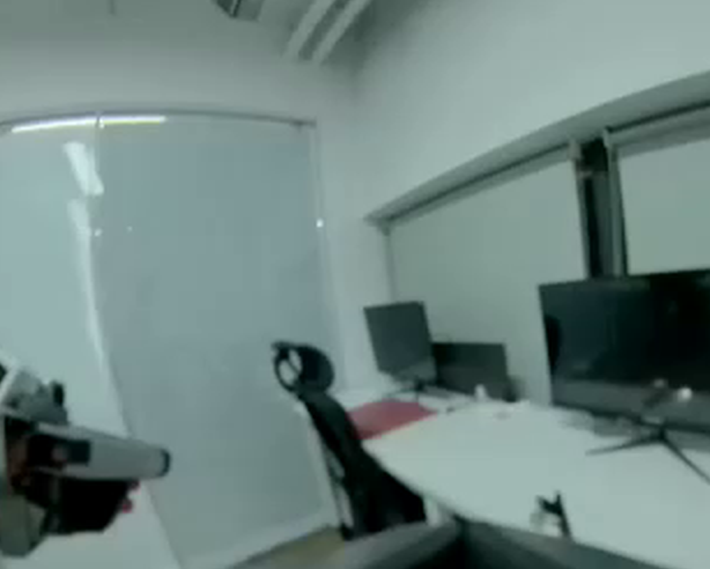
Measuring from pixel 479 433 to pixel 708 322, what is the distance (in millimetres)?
752

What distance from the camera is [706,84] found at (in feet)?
2.055

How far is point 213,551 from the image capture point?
161.0 centimetres

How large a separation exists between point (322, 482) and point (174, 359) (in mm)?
1069

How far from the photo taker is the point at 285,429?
1.895 meters

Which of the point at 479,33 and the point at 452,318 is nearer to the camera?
the point at 479,33

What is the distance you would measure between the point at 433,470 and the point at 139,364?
1.519m

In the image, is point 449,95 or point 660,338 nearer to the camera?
point 660,338

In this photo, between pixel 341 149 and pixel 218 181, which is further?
pixel 341 149

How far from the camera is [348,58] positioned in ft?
7.813

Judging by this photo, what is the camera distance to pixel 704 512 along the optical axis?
1.074 feet

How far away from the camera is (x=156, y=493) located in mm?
1575

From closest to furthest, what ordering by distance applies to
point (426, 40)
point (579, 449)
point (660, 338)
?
point (660, 338)
point (579, 449)
point (426, 40)

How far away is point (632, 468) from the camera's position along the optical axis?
1.791ft

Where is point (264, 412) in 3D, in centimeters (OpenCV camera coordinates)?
(-51.6, 67.6, 186.9)

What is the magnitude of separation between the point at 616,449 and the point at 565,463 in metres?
0.152

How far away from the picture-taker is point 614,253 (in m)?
1.017

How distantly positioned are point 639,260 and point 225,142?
2087 mm

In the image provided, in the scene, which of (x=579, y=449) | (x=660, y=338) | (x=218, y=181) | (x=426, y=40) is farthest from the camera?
(x=218, y=181)

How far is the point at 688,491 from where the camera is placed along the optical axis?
397mm

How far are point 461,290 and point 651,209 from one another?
94.8cm

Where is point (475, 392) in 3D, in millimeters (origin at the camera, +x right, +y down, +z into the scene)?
(502, 456, 1372)

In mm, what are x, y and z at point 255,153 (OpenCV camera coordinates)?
(-579, -742, 2059)
